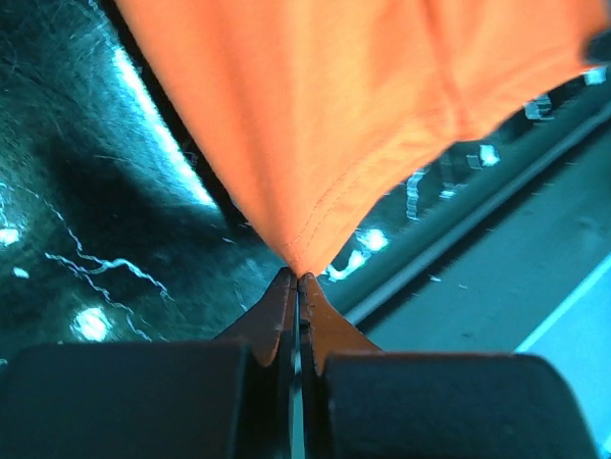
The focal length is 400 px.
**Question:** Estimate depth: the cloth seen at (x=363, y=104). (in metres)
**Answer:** 0.159 m.

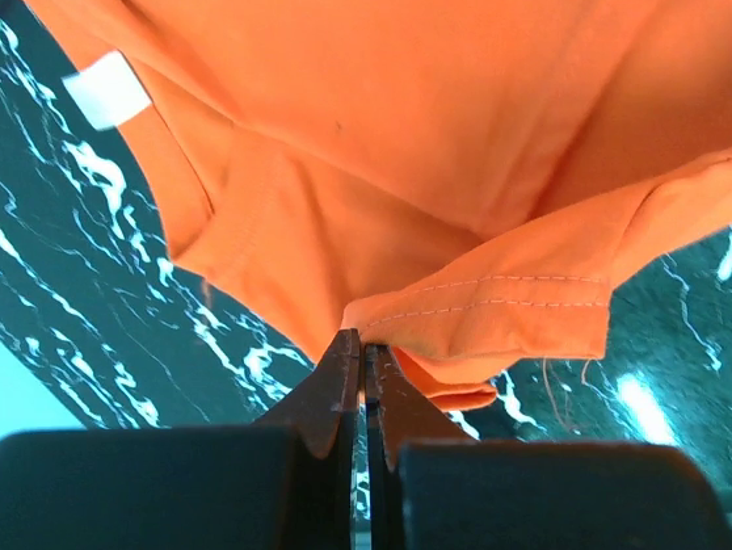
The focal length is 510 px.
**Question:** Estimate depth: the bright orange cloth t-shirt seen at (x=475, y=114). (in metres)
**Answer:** 0.190 m.

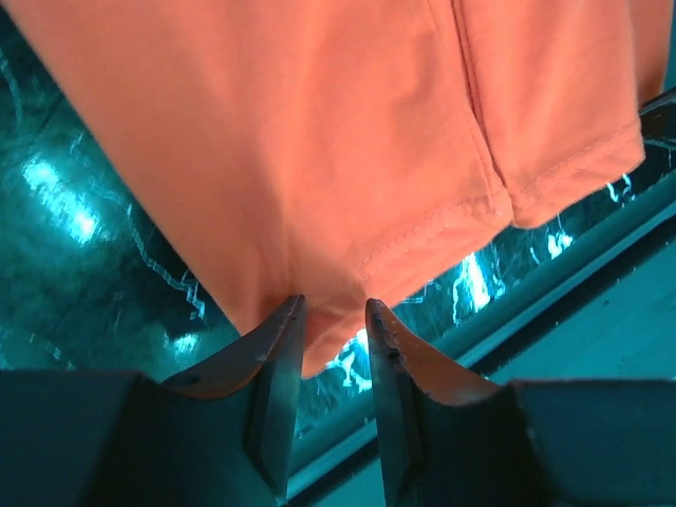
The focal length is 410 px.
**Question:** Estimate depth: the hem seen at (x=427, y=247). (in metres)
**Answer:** 0.157 m.

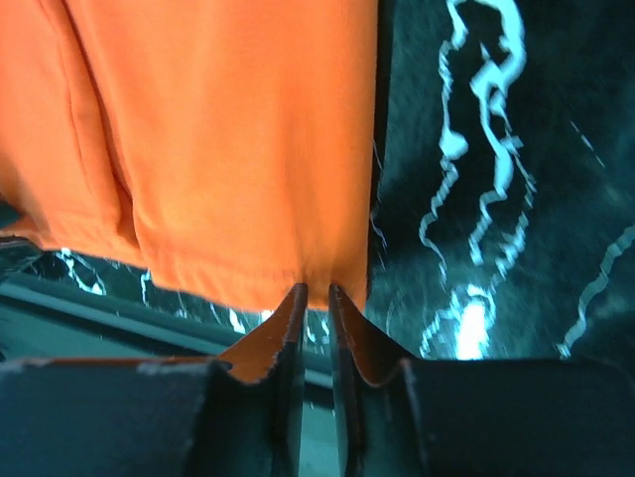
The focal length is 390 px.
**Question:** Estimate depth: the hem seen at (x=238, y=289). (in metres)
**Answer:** 0.160 m.

